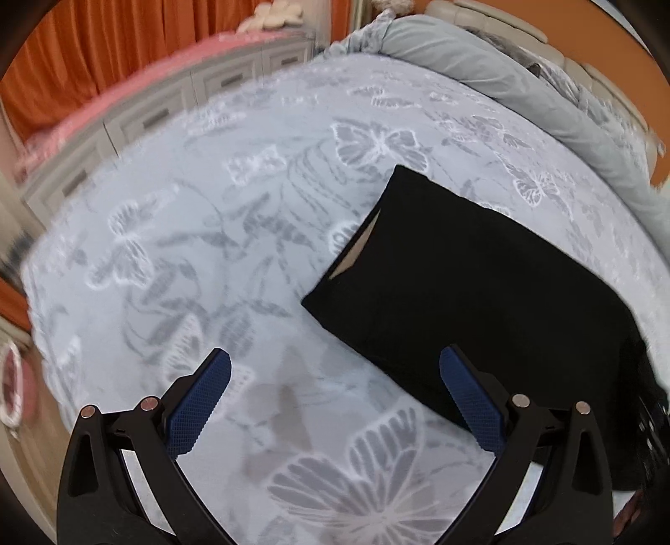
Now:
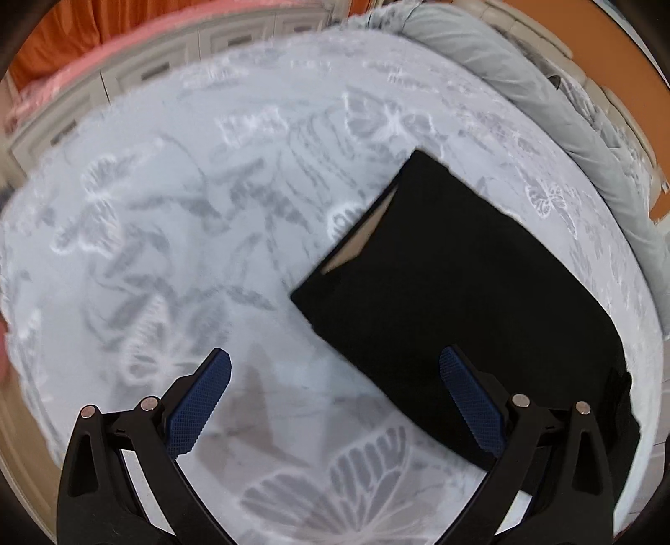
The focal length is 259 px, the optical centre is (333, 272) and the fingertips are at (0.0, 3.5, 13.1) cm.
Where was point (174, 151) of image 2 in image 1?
[190, 194]
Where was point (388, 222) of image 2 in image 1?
[379, 233]
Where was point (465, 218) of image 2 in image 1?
[449, 219]
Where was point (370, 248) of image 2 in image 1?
[364, 257]
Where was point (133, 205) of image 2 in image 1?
[160, 243]
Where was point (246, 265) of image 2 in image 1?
[263, 282]
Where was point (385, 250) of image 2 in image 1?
[378, 256]
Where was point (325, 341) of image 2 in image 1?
[336, 337]
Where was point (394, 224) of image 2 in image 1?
[385, 234]
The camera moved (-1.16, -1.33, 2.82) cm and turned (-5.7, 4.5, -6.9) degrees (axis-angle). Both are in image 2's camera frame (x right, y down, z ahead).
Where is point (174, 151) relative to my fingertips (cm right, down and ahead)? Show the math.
Match in image 1: (190, 194)
Lens distortion: too large to triangulate
Depth by eye ≈ 18.1 cm
Right of the camera ≈ -14.2 cm
Down from the camera ≈ -10.8 cm
Offset = (right, down, depth) - fingertips = (-14.2, -10.8, 18.1) - (0.0, 3.5, 13.1) = (-14.2, -14.3, 5.0) cm
Would closing now pinch that exact spot? no
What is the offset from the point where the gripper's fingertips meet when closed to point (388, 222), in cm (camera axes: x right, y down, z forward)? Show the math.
Match in image 1: (379, 233)
Lens distortion: small
With the camera's turn undone = (379, 233) rotated by (5.7, -4.5, 6.9) degrees = (365, 212)
Disparity in x = 365 - 388 = -23 px
Pixels from centre = 365 - 333 = 32 px
Depth = (focal length * move right - pixels from centre * move ahead) / disparity = (259 * (-1.16) - 32 * 2.82) / (-23) = (-300.44 - 90.24) / (-23) = -390.68 / (-23) = 17.0 cm
Right of the camera ≈ 3.8 cm
Down from the camera ≈ -3.4 cm
Offset = (right, down, depth) - fingertips = (3.8, -3.4, 17.0) - (0.0, 3.5, 13.1) = (3.8, -6.9, 3.9) cm
Would closing now pinch that exact spot? no
